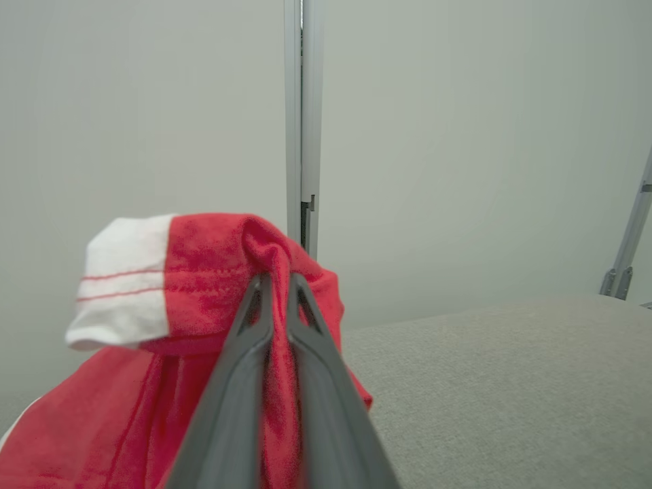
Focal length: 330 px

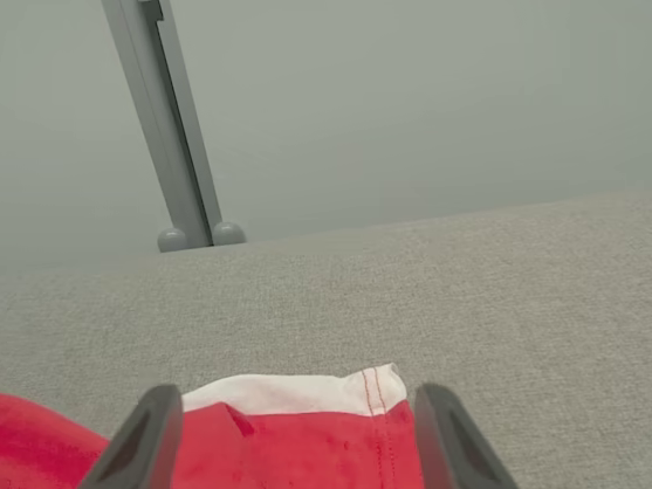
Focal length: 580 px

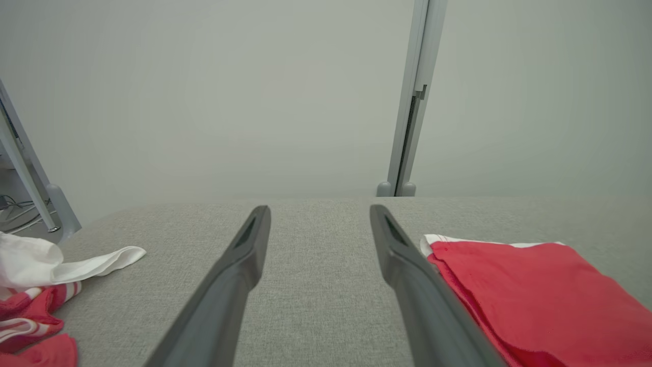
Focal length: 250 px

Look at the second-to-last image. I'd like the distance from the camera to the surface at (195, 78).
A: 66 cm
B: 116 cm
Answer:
A: 66 cm
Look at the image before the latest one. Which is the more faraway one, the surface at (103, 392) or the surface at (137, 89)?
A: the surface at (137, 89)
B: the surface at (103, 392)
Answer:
A: the surface at (137, 89)
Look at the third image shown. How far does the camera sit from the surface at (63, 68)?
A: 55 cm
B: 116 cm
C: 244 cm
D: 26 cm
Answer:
A: 55 cm
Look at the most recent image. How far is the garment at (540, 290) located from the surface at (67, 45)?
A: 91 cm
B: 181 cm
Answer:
A: 91 cm
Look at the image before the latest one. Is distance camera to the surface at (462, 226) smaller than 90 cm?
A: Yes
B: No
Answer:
A: Yes
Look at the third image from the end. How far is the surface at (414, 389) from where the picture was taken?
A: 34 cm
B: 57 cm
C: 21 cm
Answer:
A: 34 cm
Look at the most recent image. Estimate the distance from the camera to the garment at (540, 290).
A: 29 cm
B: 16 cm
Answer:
B: 16 cm
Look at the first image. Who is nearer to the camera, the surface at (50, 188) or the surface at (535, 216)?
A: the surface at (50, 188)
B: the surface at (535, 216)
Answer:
A: the surface at (50, 188)
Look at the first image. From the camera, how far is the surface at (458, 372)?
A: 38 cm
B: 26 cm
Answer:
A: 38 cm
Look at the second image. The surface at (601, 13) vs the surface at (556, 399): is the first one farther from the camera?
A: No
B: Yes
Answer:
B: Yes
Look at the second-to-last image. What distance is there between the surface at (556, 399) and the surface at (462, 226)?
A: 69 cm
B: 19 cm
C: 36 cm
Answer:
B: 19 cm
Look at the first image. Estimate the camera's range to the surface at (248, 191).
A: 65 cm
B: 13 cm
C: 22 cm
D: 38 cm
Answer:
A: 65 cm
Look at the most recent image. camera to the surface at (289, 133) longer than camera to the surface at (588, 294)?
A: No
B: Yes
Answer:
B: Yes
